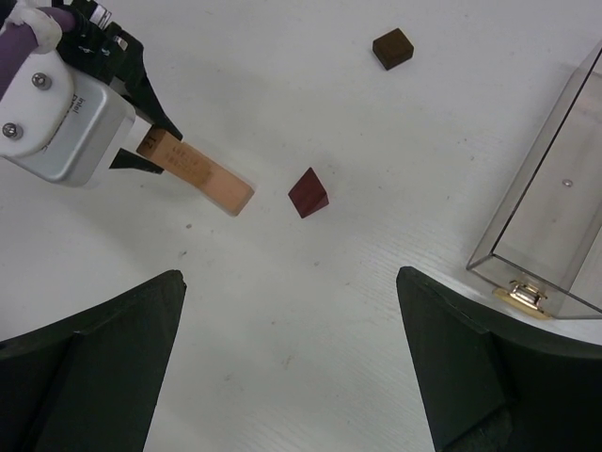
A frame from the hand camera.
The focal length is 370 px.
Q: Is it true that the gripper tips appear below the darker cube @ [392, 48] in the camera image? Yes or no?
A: yes
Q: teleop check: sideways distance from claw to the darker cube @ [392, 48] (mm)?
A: right: 94 mm
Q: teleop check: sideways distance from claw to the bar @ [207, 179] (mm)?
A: left: 83 mm
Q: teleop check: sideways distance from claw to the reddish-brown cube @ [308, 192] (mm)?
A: right: 11 mm
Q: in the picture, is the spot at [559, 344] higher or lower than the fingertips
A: lower
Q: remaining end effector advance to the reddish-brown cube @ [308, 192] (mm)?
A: 156 mm
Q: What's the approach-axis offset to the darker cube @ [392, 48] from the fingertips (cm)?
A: 28.5 cm
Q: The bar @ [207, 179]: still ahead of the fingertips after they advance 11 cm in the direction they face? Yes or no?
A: yes
